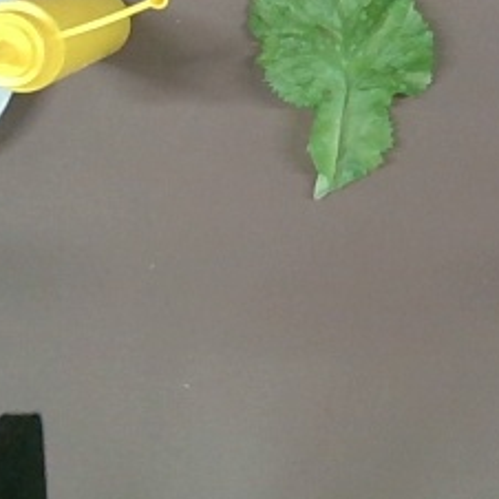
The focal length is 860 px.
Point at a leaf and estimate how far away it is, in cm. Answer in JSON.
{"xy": [341, 32], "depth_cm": 55.5}
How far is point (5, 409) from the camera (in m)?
0.635
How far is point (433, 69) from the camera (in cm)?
57.8
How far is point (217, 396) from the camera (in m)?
0.633
